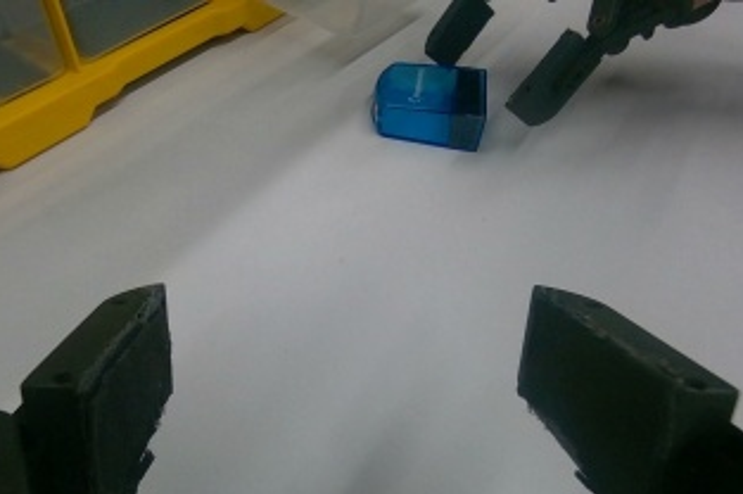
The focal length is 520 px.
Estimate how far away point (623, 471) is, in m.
0.07
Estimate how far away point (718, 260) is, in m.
0.23
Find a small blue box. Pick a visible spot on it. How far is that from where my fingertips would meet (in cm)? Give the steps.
Where the fingertips would meet: at (345, 319), depth ≈ 11.4 cm
Small blue box: at (428, 110), depth ≈ 26.7 cm
Ahead = object depth − fingertip depth = 26.7 − 11.4 = 15.3 cm
Right of the fingertips ≈ 5.6 cm
Down from the fingertips ≈ -9.8 cm
Total distance = √(ahead² + right² + down²) = √(15.3² + 5.6² + (-9.8)²) = 19.0 cm
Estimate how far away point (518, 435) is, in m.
0.18
